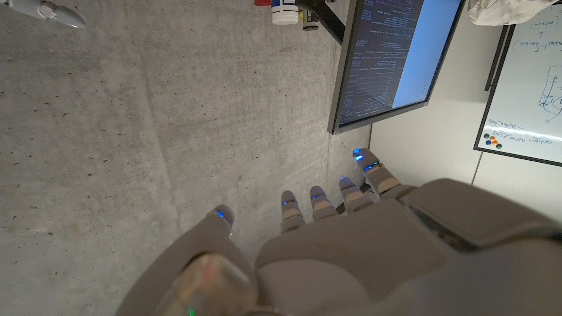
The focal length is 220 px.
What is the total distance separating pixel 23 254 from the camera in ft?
2.098

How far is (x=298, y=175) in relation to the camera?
1.570 meters

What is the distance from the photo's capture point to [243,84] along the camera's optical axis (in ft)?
3.486

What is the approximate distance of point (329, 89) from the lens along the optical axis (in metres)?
1.620

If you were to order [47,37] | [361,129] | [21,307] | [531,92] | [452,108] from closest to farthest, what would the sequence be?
[47,37]
[21,307]
[531,92]
[452,108]
[361,129]

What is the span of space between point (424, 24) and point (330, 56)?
90.3 cm

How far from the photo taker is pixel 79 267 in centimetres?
74.5

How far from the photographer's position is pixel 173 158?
0.891 meters

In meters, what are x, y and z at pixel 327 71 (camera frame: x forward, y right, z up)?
(1.539, 0.324, 0.550)

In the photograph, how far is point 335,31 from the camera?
72.4cm

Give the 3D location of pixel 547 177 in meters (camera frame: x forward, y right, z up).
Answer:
(1.533, 1.881, -0.127)

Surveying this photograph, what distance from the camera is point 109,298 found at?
2.737 feet

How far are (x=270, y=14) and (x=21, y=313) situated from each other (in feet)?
4.449

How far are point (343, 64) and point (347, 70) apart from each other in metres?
0.017

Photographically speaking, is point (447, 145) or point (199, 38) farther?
point (447, 145)

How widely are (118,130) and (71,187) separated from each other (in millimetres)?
203

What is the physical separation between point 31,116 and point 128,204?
13.76 inches

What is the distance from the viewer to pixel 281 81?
124.6 centimetres

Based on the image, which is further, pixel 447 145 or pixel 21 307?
pixel 447 145

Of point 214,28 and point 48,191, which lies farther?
point 214,28

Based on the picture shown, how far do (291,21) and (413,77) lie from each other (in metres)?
0.498

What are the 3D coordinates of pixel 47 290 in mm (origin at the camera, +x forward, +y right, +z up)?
(698, -728, -380)

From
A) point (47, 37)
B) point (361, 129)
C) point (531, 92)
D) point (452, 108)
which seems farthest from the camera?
point (361, 129)
